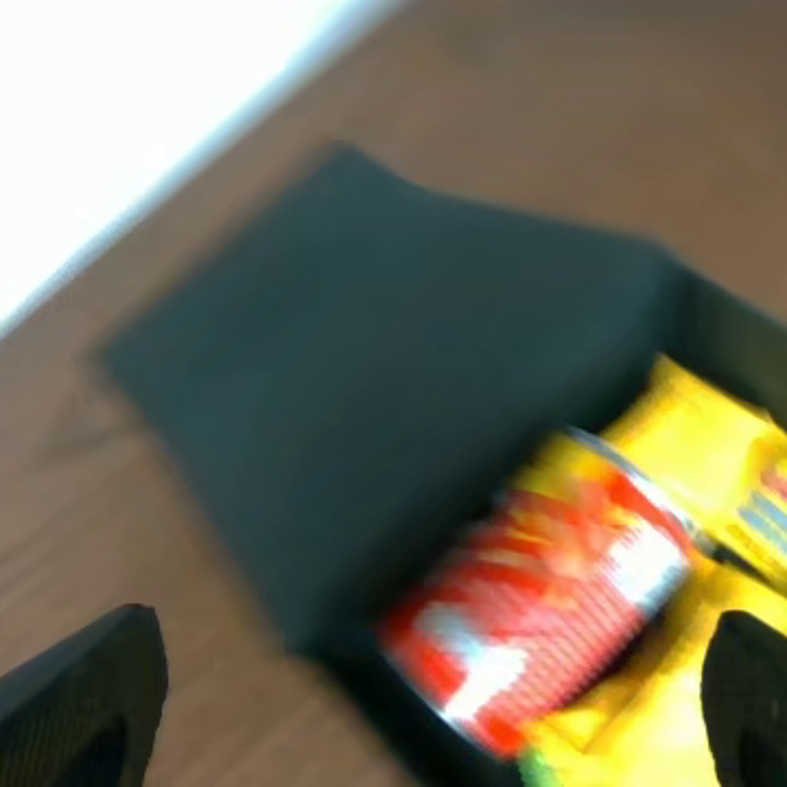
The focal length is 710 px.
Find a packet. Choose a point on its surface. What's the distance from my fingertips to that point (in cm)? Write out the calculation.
Where the fingertips would meet: at (423, 646), depth ≈ 9.5 cm
Packet: at (551, 582), depth ≈ 23.1 cm
Forward = object depth − fingertip depth = 23.1 − 9.5 = 13.6 cm
Right of the fingertips ≈ 4.0 cm
Down from the fingertips ≈ 2.7 cm
Straight-line distance = √(forward² + right² + down²) = √(13.6² + 4.0² + 2.7²) = 14.4 cm
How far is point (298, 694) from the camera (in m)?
0.300
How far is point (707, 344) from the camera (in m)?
0.281
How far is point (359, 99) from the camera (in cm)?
45.0
